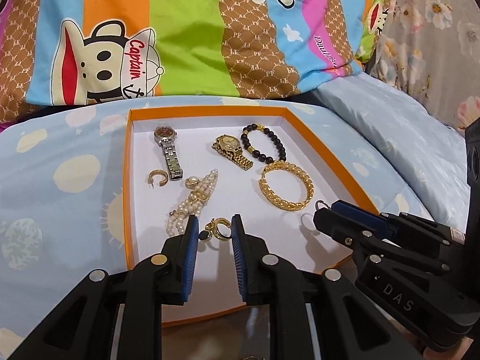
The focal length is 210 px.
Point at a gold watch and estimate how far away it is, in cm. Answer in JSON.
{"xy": [233, 150], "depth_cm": 20.8}
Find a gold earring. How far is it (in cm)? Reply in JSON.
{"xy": [218, 227], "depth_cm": 15.5}
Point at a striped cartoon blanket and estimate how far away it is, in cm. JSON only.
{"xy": [180, 32], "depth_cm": 32.7}
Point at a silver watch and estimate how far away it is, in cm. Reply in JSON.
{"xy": [168, 150], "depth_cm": 20.0}
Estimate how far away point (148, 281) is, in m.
0.062
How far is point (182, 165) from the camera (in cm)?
19.8
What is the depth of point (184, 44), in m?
0.346
